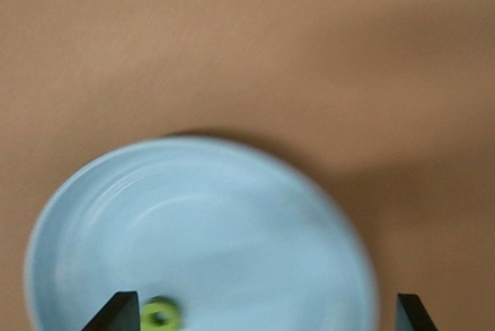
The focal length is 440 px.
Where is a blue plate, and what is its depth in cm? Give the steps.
Pixel: (206, 224)
Edge pixels: (26, 277), (372, 277)
Apparent span = 372 - 26 = 346 px
Real span ≈ 19.5 cm
Depth = focal length · real span / apparent span = 440 · 19.5 / 346 = 24.8 cm
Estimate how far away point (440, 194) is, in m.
0.244
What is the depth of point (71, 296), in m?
0.266
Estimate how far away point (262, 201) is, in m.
0.248
